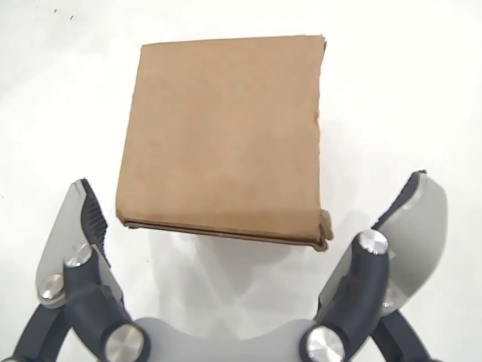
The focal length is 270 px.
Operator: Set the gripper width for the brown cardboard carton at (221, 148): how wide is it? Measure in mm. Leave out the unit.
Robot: 77
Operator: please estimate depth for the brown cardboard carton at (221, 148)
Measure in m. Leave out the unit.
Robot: 0.102
